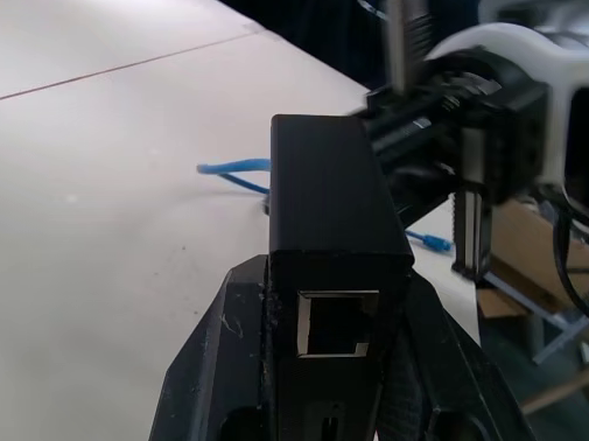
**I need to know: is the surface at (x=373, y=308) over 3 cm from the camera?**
yes

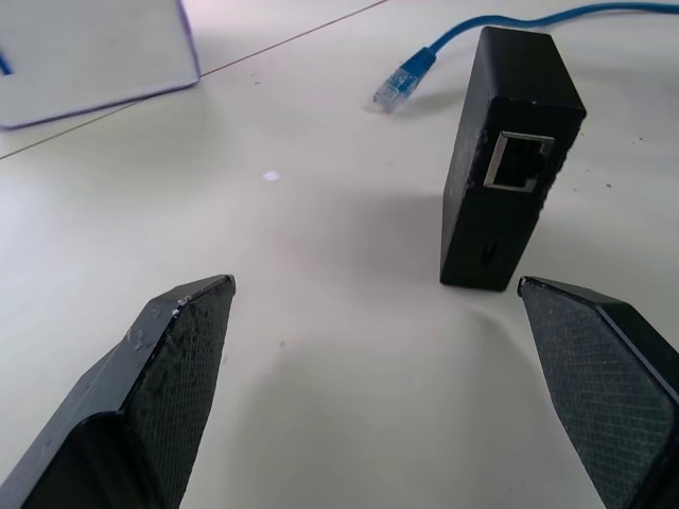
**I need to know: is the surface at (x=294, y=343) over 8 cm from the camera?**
yes

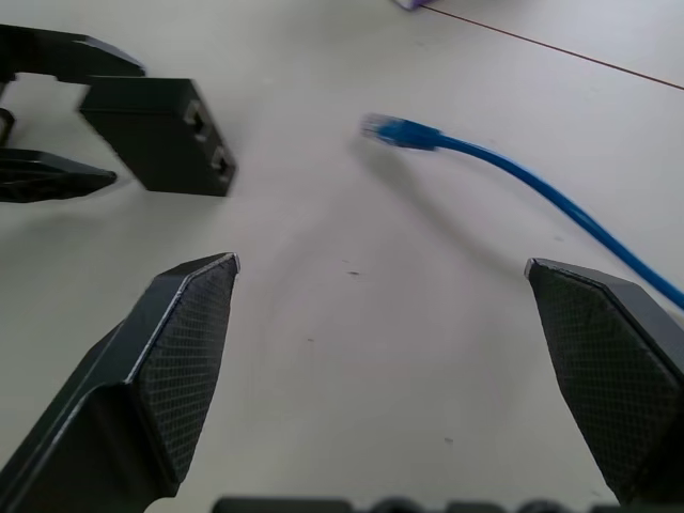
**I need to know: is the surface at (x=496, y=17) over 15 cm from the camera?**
yes

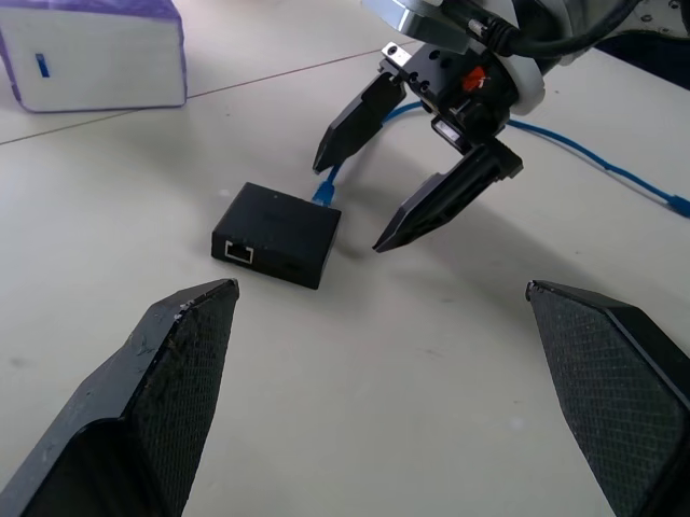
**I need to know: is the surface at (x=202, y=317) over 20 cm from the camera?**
no

